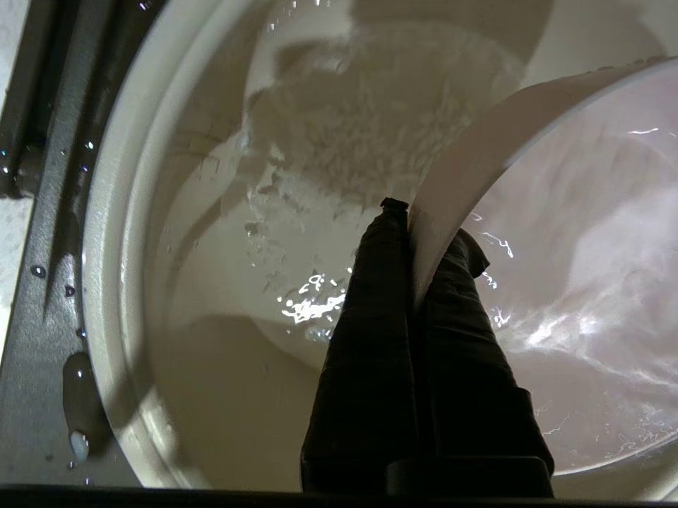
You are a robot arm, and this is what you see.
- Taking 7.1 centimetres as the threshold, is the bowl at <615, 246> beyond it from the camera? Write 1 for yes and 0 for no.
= 1
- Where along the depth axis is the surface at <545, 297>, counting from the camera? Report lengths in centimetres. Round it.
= 18
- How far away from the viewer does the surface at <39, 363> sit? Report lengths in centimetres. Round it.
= 25
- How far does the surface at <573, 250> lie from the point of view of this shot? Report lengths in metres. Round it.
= 0.17
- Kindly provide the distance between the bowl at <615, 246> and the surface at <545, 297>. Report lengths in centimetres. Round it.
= 3
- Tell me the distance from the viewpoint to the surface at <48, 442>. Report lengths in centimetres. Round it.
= 26
